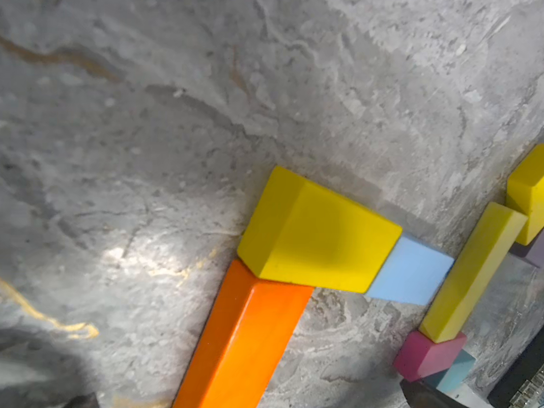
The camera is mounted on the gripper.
[request] Grasp planning: width of the short yellow wooden block located at x=316, y=239?
[A] 14 cm [B] 3 cm [C] 6 cm [D] 30 cm
[reply] B
[request] Taking depth into account, what's the distance between the orange block located at x=257, y=311 and the magenta block located at x=424, y=358?
[A] 16 cm [B] 32 cm
[reply] A
